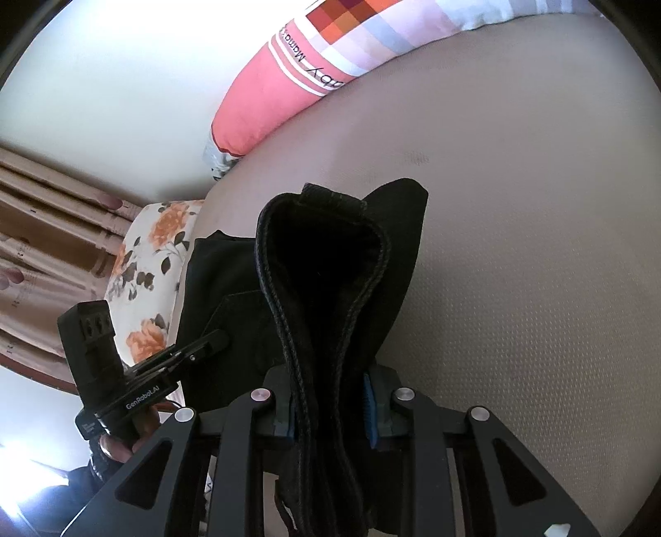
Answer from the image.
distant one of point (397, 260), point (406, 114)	point (406, 114)
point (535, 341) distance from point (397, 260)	0.10 m
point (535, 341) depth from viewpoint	0.11 m
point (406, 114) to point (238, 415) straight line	0.30 m
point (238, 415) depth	0.07 m
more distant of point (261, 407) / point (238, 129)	point (238, 129)
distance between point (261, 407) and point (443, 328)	0.12 m
